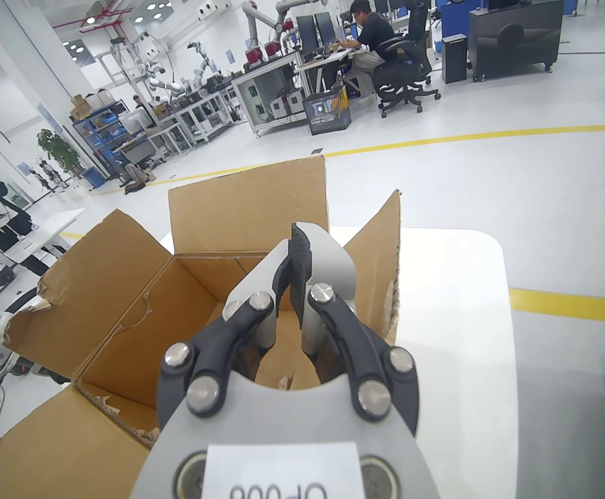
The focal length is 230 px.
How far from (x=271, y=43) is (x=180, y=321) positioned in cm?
409.6

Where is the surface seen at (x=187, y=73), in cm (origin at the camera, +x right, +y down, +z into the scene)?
(-305.8, -447.2, 599.3)

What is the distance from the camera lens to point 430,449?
0.765 ft

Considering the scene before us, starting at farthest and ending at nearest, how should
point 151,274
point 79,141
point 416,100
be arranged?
point 79,141 > point 416,100 > point 151,274

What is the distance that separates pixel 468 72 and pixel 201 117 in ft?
14.579

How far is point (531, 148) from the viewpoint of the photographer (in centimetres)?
140.7

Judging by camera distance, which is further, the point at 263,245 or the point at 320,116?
the point at 320,116

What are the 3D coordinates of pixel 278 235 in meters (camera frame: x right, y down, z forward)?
(-0.029, -0.003, 0.316)

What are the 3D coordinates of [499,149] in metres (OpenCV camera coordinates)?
(1.399, -0.613, 1.500)

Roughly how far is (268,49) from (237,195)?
4.007m

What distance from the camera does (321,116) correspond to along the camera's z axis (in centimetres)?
267.2

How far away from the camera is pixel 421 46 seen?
2073 mm

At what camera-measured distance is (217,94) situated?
4442 millimetres

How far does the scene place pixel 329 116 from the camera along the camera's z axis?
2636mm

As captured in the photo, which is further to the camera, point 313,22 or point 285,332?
point 313,22

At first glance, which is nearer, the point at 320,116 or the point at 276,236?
the point at 276,236

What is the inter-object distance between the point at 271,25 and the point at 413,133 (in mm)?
2394

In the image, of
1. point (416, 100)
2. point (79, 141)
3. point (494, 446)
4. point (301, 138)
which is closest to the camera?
point (494, 446)

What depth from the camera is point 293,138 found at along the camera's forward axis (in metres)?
2.970

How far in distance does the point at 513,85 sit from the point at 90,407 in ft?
11.599

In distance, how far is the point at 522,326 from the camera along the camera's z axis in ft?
2.491

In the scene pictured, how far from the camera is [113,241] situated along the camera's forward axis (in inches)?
13.81

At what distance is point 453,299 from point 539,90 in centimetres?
293.0
